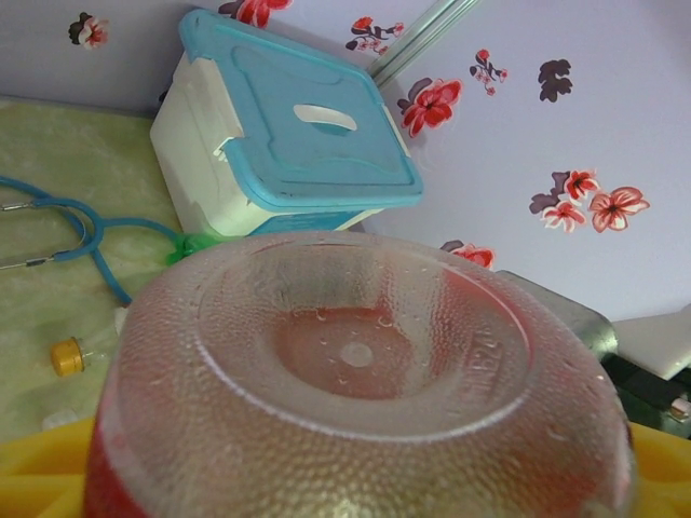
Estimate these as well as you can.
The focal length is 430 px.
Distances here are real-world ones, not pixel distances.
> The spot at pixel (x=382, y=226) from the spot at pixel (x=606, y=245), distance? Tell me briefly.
Somewhere around 14.6 inches.
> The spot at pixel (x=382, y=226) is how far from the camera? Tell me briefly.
Depth: 31.8 inches.
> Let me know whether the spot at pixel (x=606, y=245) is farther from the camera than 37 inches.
nope
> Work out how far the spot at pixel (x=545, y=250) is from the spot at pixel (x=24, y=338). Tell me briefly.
Just about 25.6 inches.
